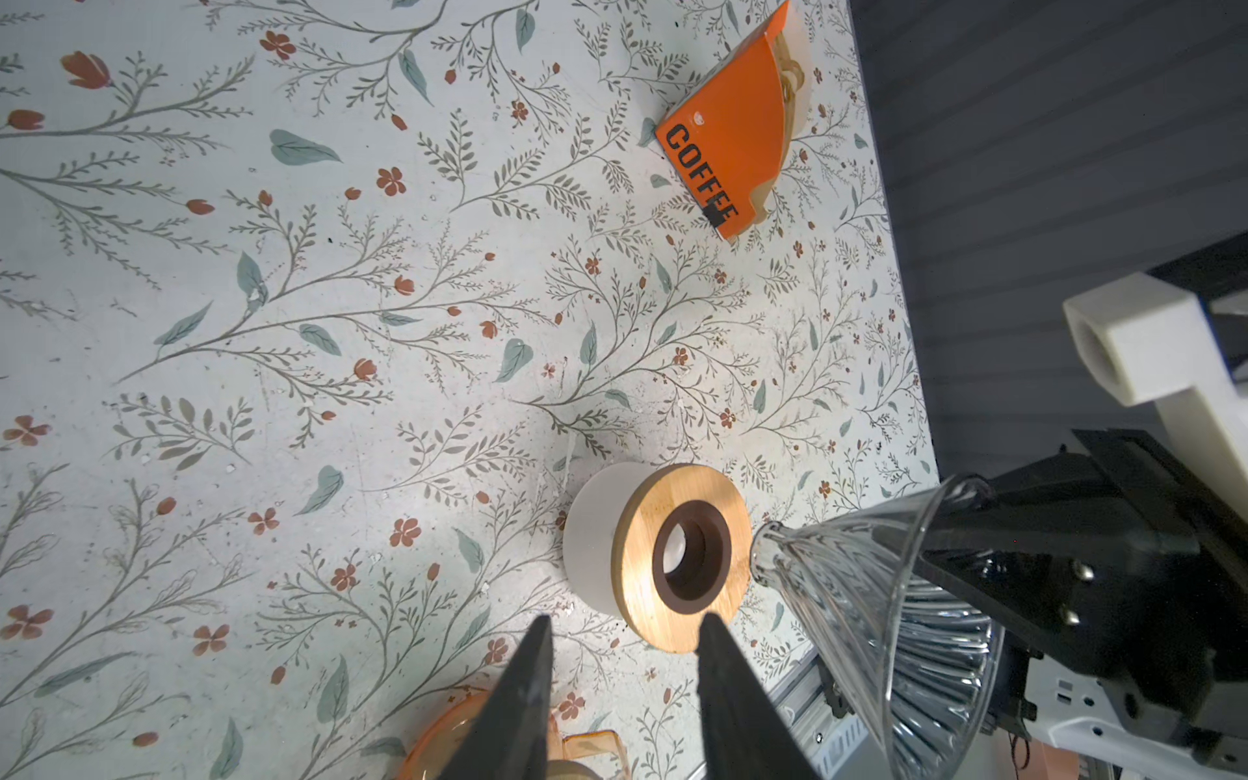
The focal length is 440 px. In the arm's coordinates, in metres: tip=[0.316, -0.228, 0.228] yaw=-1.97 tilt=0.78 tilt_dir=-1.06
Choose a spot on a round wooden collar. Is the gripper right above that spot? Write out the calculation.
Round wooden collar: pixel (686, 496)
Spot straight below the gripper: (440, 515)
Offset right in the picture ≈ 0.117 m
Offset up in the picture ≈ 0.013 m
Picture right, in the arm's axes = (cos(yaw), sin(yaw)) = (cos(-1.97), sin(-1.97)) = (-0.389, -0.921)
Picture up, in the arm's axes = (-sin(yaw), cos(yaw)) = (0.921, -0.389)
Move = offset right * picture right + offset up * picture up = 0.117 * (-0.389, -0.921) + 0.013 * (0.921, -0.389) = (-0.034, -0.113) m
Target = tip + move = (0.316, -0.228) + (-0.034, -0.113) = (0.282, -0.341) m
Length of the move = sqrt((-0.034)^2 + (-0.113)^2) = 0.118 m
Lined up (within 0.02 m)? 0.118 >= 0.02, so no
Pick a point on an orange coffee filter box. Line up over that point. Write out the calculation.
Orange coffee filter box: pixel (725, 134)
Spot straight below the gripper: (440, 515)
Offset right in the picture ≈ 0.188 m
Offset up in the picture ≈ 0.270 m
Picture right, in the arm's axes = (cos(yaw), sin(yaw)) = (cos(-1.97), sin(-1.97)) = (-0.389, -0.921)
Picture up, in the arm's axes = (-sin(yaw), cos(yaw)) = (0.921, -0.389)
Move = offset right * picture right + offset up * picture up = 0.188 * (-0.389, -0.921) + 0.270 * (0.921, -0.389) = (0.176, -0.278) m
Target = tip + move = (0.316, -0.228) + (0.176, -0.278) = (0.492, -0.506) m
Length of the move = sqrt(0.176^2 + (-0.278)^2) = 0.329 m
Lined up before the move (within 0.02 m)? 0.329 >= 0.02, so no
